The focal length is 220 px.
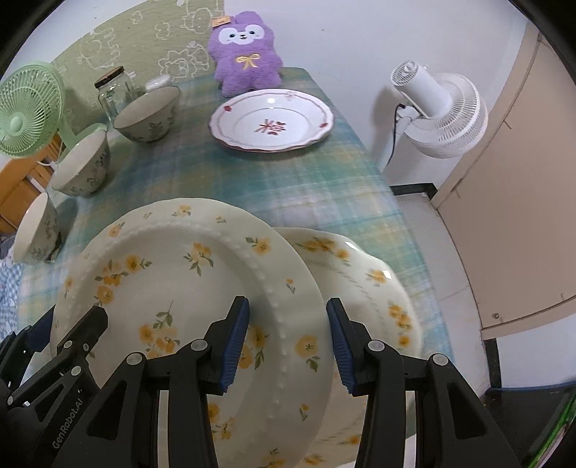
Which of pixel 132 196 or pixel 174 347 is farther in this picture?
pixel 132 196

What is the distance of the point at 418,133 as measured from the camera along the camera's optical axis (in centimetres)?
46.6

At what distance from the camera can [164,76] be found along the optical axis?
0.978 feet

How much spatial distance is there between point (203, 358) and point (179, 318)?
7.4 cm

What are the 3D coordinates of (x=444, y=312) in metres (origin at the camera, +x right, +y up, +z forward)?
(0.797, -0.329, 0.874)

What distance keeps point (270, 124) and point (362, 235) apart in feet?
0.714

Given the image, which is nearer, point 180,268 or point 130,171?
point 180,268

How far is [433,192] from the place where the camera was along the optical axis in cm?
110.4

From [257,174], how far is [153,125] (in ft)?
0.615

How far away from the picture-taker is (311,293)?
0.112m

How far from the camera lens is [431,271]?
0.964m

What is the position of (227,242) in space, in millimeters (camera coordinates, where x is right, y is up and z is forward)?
(-35, 3, 130)

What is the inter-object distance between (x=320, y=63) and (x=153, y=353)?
668 mm

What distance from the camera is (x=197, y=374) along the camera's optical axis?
0.061 m

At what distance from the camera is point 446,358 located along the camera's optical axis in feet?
0.199

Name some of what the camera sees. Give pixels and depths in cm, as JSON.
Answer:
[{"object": "white floor fan", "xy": [436, 107], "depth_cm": 38.1}]

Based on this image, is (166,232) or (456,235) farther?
(456,235)

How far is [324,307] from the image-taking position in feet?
0.353
